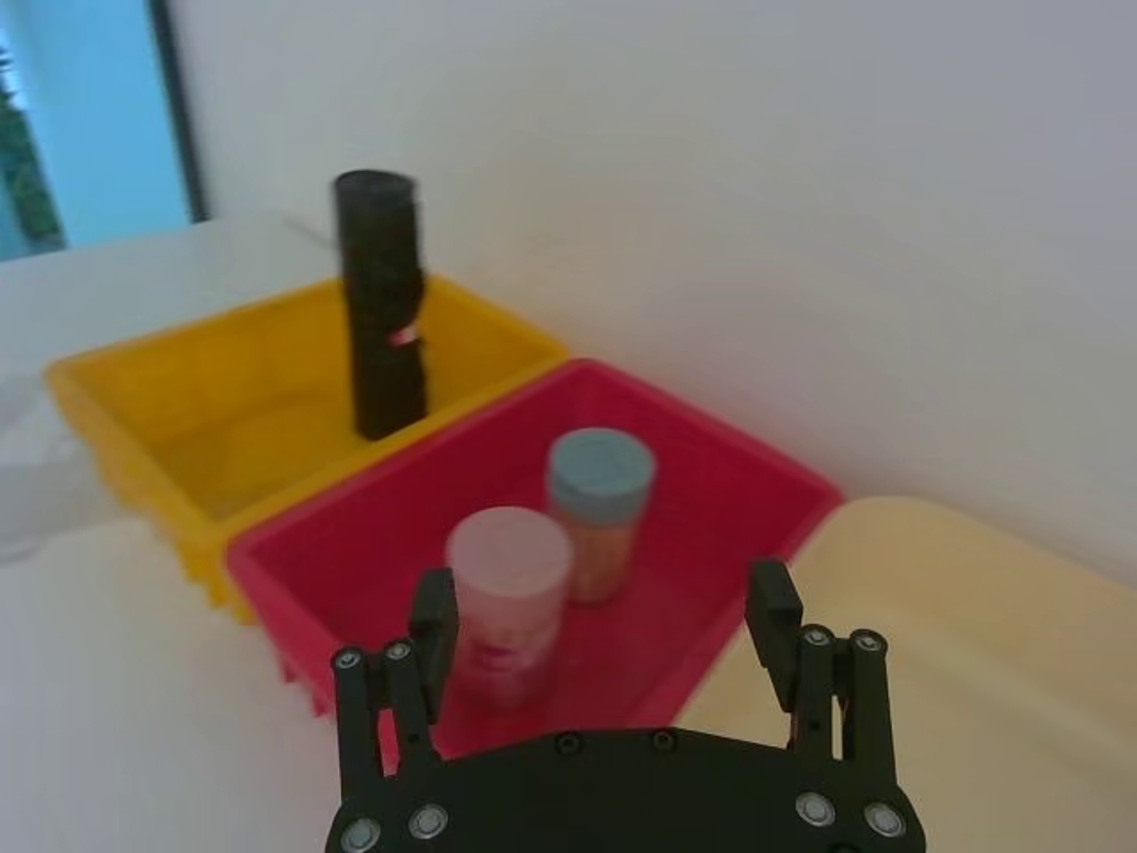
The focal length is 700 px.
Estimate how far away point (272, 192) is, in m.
0.748
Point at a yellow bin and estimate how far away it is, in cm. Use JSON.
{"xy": [215, 422], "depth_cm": 45.4}
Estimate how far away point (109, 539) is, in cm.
37.2
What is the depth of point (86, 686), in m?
0.305
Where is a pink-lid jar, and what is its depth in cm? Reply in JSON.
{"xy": [507, 555], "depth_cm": 28.2}
